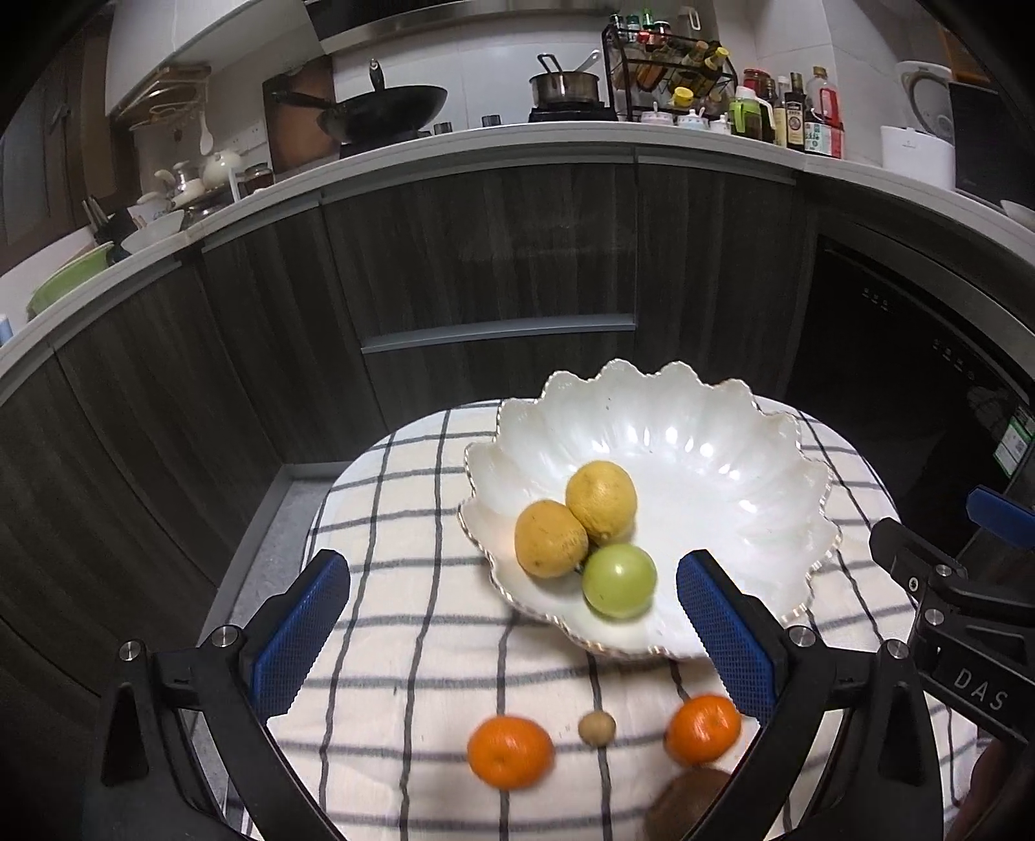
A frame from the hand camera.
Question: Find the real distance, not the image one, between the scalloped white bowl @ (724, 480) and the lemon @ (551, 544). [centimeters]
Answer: Straight line: 19.0 cm.

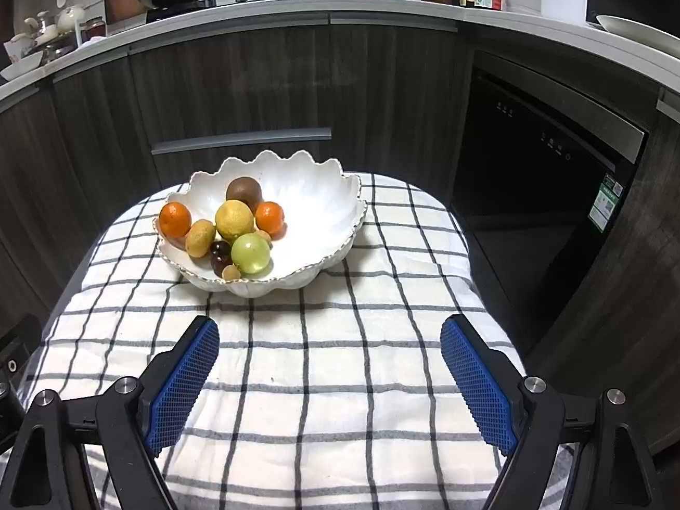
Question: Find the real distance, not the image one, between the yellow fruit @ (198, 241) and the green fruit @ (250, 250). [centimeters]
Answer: Straight line: 6.7 cm.

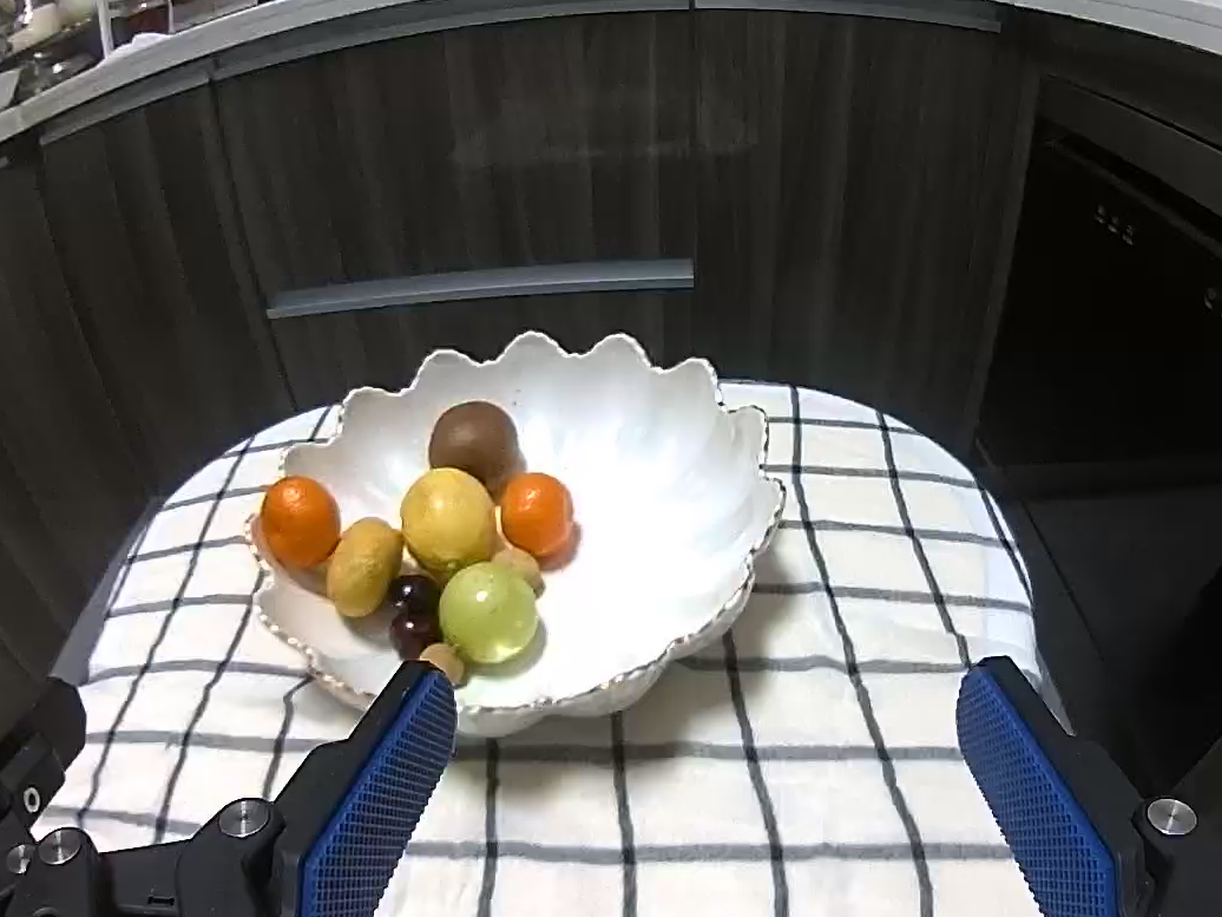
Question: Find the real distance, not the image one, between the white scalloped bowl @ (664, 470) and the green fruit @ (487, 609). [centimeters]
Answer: Straight line: 15.6 cm.

